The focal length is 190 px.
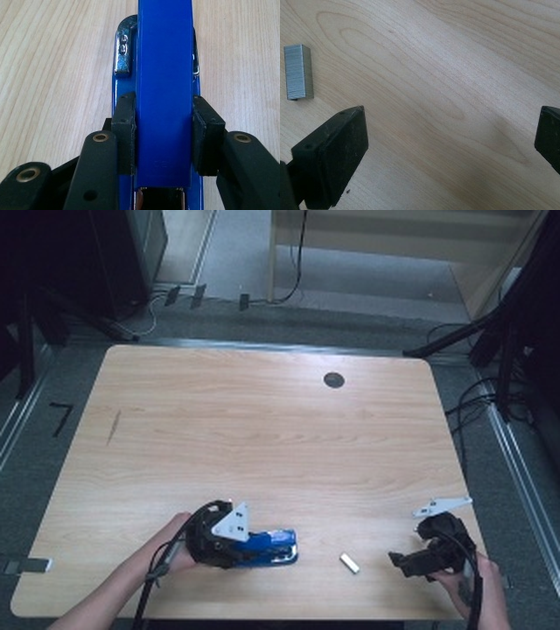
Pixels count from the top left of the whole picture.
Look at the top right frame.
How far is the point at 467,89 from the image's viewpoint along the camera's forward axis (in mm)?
123

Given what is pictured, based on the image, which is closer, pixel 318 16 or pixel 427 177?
pixel 427 177

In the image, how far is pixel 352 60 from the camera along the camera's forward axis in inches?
5.29

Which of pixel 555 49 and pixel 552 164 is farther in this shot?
pixel 555 49

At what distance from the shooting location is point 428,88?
0.414ft

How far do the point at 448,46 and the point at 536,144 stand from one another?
80mm

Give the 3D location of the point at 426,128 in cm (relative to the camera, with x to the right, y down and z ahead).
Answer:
(0.5, 1.6, 12.4)

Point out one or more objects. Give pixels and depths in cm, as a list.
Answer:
- staples (297, 72): 13.0 cm

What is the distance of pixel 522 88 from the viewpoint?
119 mm

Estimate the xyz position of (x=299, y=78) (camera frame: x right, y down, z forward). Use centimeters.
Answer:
(-7.7, -1.7, 12.9)

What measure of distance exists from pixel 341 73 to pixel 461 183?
10.7cm

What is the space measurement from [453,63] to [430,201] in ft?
0.296

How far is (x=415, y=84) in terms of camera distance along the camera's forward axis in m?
0.127

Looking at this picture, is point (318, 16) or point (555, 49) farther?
point (318, 16)

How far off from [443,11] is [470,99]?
0.209ft

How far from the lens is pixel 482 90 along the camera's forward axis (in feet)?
0.399

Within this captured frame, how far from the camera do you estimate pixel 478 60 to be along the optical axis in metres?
0.124

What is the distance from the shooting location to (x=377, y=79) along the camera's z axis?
13.1 centimetres
